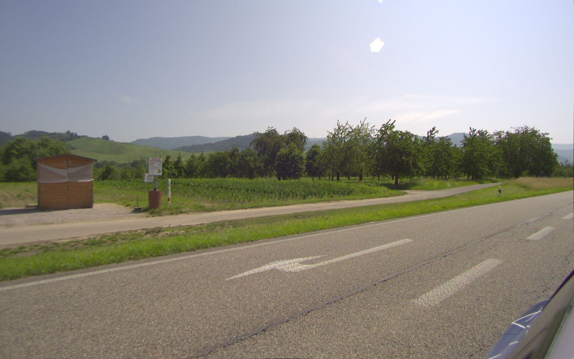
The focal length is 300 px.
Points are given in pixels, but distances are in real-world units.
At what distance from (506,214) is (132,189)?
26540 millimetres

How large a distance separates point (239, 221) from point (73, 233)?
510cm

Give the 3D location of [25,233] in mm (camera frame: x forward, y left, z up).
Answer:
(8959, 7778, -1660)

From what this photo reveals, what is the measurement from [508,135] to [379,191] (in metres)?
55.8

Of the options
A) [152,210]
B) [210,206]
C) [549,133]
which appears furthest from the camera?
[549,133]

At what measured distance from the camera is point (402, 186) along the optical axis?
35743mm

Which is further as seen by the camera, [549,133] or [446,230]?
[549,133]

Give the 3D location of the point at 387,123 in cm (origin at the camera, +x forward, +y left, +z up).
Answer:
(3827, -1352, 654)

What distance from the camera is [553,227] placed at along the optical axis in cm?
898

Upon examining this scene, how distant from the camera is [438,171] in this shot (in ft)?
201

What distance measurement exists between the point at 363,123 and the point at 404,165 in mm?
16195

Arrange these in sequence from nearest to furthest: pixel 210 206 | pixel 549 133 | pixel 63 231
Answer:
pixel 63 231 → pixel 210 206 → pixel 549 133

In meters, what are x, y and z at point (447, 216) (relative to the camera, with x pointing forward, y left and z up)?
(11.01, -6.09, -1.44)

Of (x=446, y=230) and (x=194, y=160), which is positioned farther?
(x=194, y=160)

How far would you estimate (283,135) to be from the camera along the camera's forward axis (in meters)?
56.7

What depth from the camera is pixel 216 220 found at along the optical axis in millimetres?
11877

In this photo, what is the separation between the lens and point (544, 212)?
12.8m

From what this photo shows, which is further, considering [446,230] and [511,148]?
[511,148]

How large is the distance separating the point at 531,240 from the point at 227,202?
1339 cm

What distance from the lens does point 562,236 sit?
25.2ft

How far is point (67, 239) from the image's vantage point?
8.20 m

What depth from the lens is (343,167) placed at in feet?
132

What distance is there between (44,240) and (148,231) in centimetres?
254
